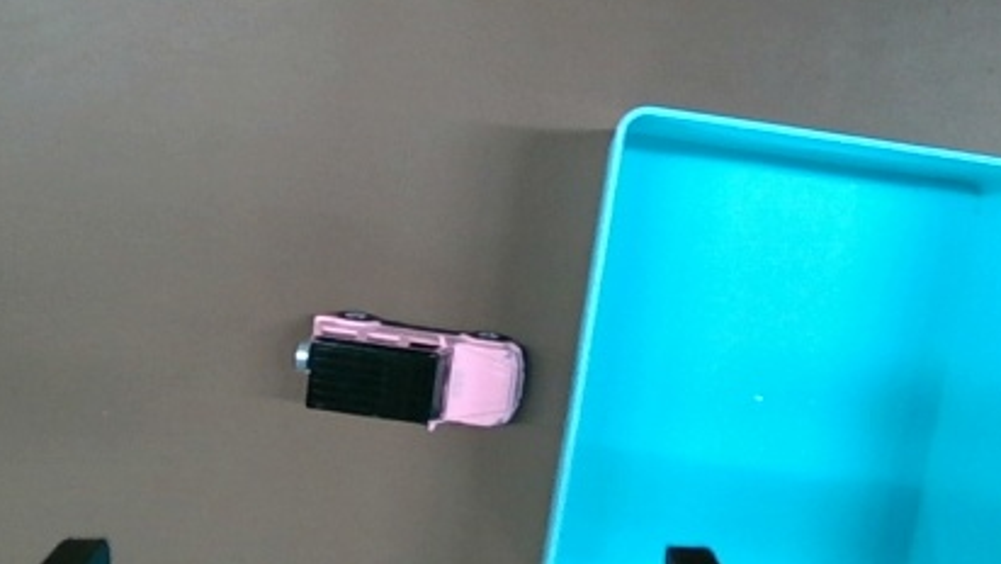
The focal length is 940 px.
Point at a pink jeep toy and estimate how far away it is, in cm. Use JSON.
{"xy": [372, 368], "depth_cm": 51.2}
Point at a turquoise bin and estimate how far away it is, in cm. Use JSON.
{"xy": [827, 361], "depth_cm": 54.7}
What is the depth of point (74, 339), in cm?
56.6
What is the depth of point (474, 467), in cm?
56.4
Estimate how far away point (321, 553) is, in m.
0.572
